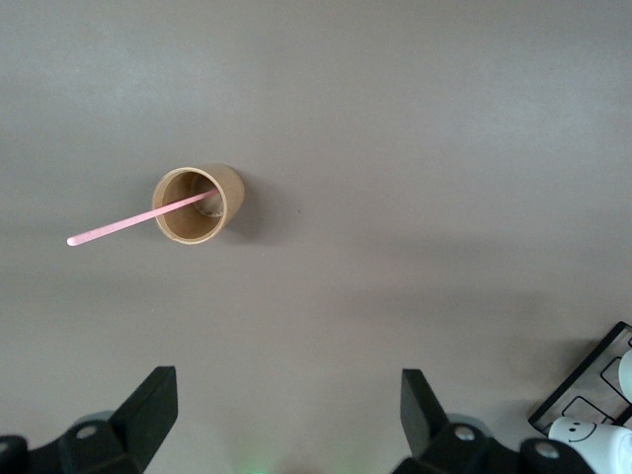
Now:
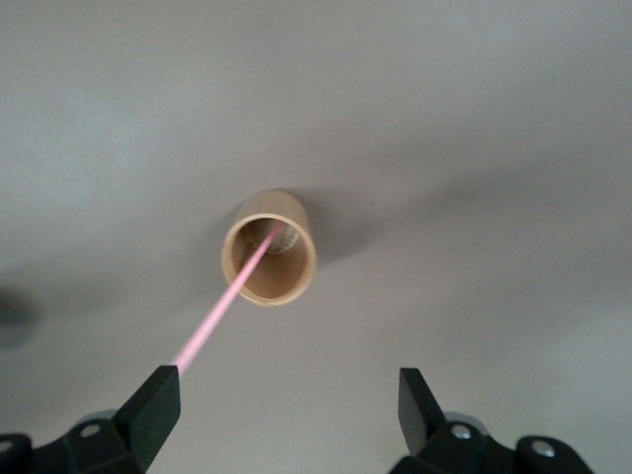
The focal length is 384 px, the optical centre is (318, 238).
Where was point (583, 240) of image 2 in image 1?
[450, 312]
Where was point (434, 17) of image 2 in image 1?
[396, 94]
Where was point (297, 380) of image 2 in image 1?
[181, 330]
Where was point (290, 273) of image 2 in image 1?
[206, 228]
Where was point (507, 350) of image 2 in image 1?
[361, 377]
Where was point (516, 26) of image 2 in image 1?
[453, 128]
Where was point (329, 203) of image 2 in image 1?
[265, 196]
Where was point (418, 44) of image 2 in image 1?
[378, 108]
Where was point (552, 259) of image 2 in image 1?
[421, 317]
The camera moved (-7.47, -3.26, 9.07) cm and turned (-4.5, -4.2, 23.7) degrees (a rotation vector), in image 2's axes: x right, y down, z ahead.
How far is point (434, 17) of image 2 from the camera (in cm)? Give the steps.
Same point in image 1: (396, 94)
Lens distortion: small
With the camera's turn undone = (396, 94) rotated by (4.5, 4.2, -23.7) degrees = (354, 31)
Disparity in x = 354 - 434 = -80 px
Pixels from centre = 354 - 318 = 36 px
Depth = (focal length * move right - pixels from centre * move ahead) / disparity = (384 * (-7.47) - 36 * 9.07) / (-80) = (-2868.48 - 326.52) / (-80) = -3195 / (-80) = 39.9 cm
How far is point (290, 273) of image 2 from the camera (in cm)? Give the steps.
Same point in image 1: (206, 228)
Lens distortion: small
With the camera's turn undone = (206, 228) rotated by (4.5, 4.2, -23.7) degrees = (234, 238)
Disparity in x = 234 - 290 = -56 px
Pixels from centre = 234 - 318 = -84 px
Depth = (focal length * move right - pixels from centre * move ahead) / disparity = (384 * (-7.47) - (-84) * 9.07) / (-56) = (-2868.48 - (-761.88)) / (-56) = -2106.6 / (-56) = 37.6 cm
